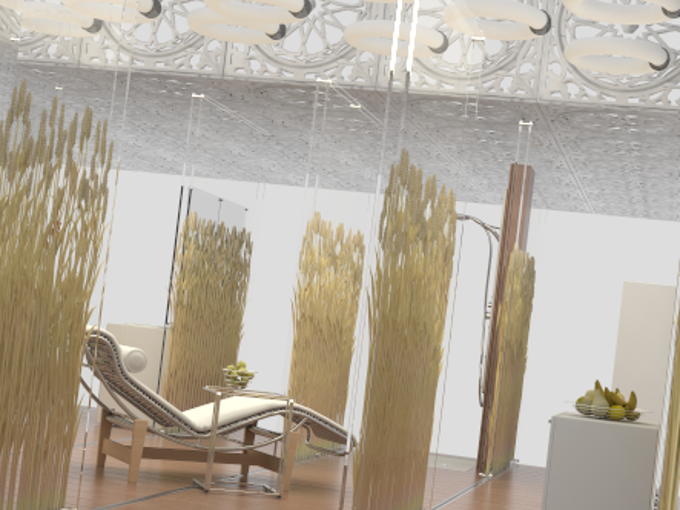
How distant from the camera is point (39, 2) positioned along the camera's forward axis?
5.12 meters

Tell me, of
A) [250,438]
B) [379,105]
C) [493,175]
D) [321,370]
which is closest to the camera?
[250,438]

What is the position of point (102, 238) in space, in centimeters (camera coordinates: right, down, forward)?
(-102, -7, 586)

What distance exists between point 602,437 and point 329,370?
545 cm

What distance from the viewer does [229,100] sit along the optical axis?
1175 centimetres

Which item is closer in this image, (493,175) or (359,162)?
(359,162)

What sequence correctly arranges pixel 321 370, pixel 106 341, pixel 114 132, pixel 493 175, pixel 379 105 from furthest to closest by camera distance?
pixel 493 175
pixel 379 105
pixel 321 370
pixel 106 341
pixel 114 132

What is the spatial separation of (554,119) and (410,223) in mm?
5060

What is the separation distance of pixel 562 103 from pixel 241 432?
3.85 meters

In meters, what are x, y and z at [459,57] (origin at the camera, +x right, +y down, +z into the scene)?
(0.59, -0.96, 6.70)

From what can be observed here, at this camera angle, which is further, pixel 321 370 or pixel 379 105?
pixel 379 105

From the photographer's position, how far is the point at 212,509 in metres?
6.63

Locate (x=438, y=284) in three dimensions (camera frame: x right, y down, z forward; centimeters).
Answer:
(49, 15, 676)

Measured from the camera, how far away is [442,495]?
8.38 m

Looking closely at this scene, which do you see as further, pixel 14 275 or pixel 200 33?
pixel 200 33

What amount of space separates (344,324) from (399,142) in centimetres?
474

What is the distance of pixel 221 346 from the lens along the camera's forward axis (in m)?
11.4

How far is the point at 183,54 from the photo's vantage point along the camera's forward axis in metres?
10.8

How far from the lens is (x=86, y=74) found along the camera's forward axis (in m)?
5.56

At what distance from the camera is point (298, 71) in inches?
417

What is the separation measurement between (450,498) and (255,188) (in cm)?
437

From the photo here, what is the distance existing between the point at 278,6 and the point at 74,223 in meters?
4.24

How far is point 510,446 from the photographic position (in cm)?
1070
